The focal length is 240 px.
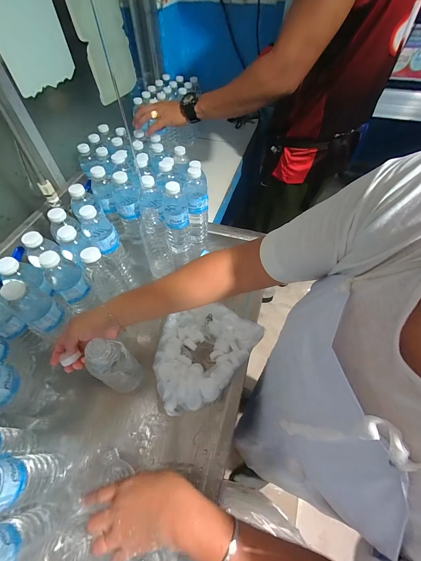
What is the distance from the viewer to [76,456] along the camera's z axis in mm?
444

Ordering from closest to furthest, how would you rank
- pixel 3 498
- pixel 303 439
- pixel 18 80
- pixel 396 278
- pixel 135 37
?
pixel 396 278 < pixel 303 439 < pixel 3 498 < pixel 18 80 < pixel 135 37

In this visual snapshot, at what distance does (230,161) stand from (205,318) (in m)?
0.806

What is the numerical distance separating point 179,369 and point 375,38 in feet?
2.893

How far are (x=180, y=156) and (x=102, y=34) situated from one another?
477 mm

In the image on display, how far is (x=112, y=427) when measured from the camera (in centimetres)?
50.6

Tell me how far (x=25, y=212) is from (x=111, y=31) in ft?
2.114

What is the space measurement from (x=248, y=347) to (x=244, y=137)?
1144mm

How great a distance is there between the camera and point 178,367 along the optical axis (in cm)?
49.0

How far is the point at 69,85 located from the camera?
0.680 metres

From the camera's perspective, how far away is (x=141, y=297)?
1.319 ft

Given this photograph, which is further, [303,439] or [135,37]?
[135,37]

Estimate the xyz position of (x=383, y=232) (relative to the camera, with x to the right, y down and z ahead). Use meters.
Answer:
(0.160, -0.045, 0.225)

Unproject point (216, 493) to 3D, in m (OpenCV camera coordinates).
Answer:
(0.011, 0.353, 0.401)

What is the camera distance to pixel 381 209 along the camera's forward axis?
22.4 cm

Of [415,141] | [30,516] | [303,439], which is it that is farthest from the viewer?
[415,141]

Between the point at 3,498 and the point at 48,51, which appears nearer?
the point at 3,498

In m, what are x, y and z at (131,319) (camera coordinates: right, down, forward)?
(-0.135, 0.066, 0.414)

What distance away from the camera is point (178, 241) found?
2.185 feet

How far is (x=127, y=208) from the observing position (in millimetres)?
589

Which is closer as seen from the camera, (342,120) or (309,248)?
(309,248)

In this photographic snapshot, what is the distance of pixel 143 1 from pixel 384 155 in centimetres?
119.8

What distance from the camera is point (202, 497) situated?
284 millimetres
